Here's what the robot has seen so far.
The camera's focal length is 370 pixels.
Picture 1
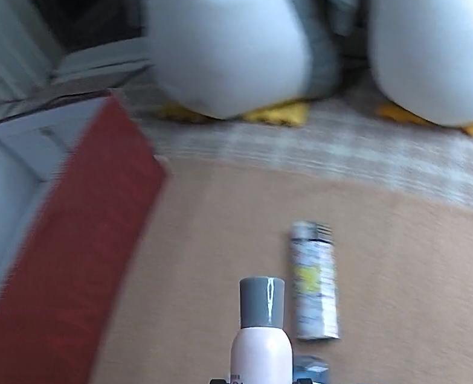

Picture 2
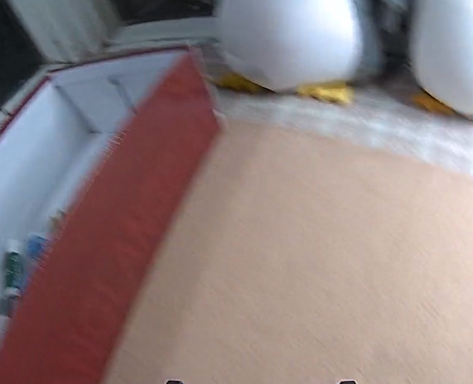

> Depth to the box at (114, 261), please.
245 mm.
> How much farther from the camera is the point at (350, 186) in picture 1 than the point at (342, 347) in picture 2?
60 mm.
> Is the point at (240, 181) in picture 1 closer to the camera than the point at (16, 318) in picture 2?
No.
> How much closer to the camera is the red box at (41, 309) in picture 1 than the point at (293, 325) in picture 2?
35 mm.
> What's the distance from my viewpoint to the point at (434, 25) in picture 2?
278 mm.
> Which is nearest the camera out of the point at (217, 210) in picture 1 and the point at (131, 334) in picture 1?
The point at (131, 334) in picture 1.
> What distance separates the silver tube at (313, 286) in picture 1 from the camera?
221 mm.
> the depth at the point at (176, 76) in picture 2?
282 mm.
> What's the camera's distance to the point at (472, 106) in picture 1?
251 mm.
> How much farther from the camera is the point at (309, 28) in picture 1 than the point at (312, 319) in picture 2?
51 mm.
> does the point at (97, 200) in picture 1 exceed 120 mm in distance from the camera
Yes.
